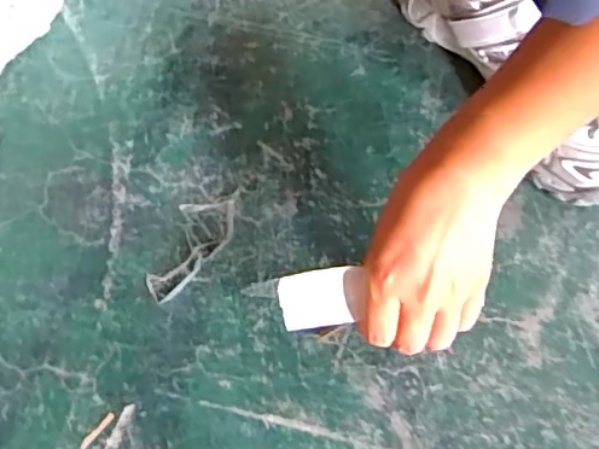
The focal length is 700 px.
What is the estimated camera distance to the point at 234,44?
57.9 cm

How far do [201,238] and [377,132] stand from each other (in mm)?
162

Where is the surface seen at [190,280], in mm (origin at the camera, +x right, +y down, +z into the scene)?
(-77, 40, 495)

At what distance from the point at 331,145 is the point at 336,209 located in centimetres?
5.5

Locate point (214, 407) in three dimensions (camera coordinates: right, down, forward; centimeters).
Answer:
(-5.5, 11.9, 45.6)

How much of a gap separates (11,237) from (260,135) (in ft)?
0.64

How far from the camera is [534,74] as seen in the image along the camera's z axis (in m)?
0.34

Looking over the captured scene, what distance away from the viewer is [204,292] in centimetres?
49.1

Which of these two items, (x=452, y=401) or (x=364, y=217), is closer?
(x=452, y=401)

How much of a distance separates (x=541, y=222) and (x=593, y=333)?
89 mm

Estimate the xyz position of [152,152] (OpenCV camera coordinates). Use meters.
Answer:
(-0.112, -0.055, 0.538)

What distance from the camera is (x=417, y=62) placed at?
1.917 feet

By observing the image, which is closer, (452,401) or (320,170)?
(452,401)

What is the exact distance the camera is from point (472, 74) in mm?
570

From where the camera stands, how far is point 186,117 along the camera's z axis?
551 millimetres

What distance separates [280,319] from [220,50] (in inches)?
9.26

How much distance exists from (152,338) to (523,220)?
282mm

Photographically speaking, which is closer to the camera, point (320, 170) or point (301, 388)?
point (301, 388)

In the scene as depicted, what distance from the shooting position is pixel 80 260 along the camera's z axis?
50.1cm

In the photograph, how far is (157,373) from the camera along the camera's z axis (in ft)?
1.53

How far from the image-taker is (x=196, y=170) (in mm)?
533
